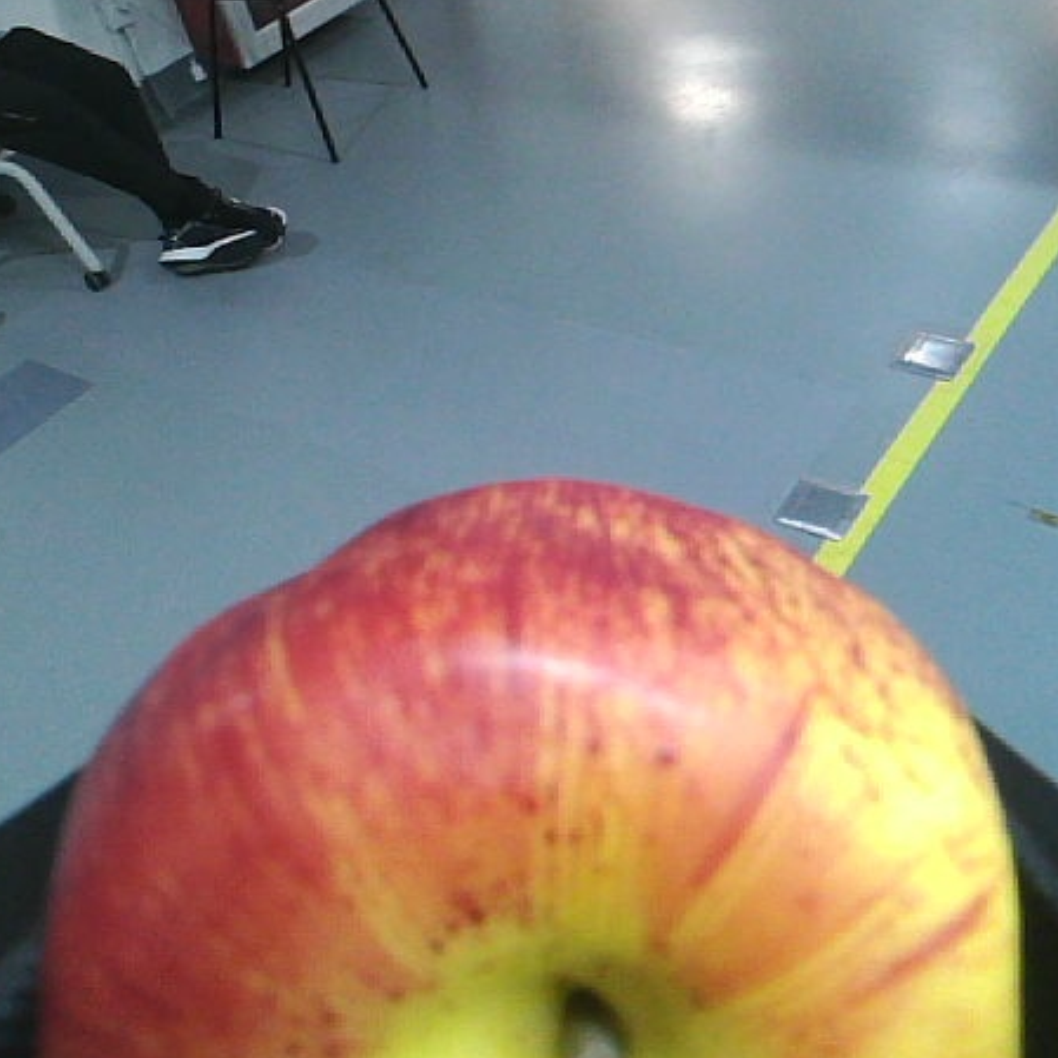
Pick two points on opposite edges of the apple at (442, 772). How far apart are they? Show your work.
Real span ≈ 6.8 cm
Endpoints: (83, 772), (990, 772)
Span in pixels = 990 - 83 = 907 px
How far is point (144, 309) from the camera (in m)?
2.75
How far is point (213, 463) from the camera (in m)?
2.23
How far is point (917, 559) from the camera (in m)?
1.73
